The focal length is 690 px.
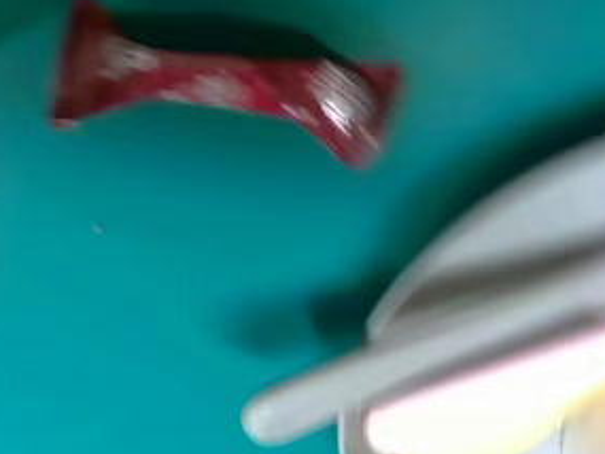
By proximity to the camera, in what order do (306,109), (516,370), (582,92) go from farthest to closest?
1. (516,370)
2. (582,92)
3. (306,109)

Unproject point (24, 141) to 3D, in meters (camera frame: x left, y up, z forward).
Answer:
(0.078, 0.025, 0.185)

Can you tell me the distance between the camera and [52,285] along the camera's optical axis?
0.208 m

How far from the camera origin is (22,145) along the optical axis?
0.610 ft

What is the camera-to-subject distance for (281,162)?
0.195m

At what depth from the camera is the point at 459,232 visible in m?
0.199

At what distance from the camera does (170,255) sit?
20.6 centimetres

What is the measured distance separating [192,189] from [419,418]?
102 mm

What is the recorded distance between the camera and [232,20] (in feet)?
0.578

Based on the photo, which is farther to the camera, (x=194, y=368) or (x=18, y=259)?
(x=194, y=368)

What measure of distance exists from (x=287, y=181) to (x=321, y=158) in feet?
0.037

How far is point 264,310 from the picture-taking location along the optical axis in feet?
0.713

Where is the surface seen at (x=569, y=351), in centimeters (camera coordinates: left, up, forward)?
(-7.5, -3.6, 21.7)

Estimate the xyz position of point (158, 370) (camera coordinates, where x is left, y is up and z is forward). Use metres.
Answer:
(0.048, -0.048, 0.226)

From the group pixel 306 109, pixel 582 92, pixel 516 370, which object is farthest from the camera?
pixel 516 370

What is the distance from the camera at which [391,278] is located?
21.5 centimetres

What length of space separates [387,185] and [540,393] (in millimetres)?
81

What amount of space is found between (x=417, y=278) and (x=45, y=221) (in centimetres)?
10.8

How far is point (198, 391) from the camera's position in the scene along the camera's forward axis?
231 millimetres

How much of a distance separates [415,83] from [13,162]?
11.2 cm

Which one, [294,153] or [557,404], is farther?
[557,404]

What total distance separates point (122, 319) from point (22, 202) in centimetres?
5.0

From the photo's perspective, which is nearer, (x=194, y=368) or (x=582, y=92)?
(x=582, y=92)
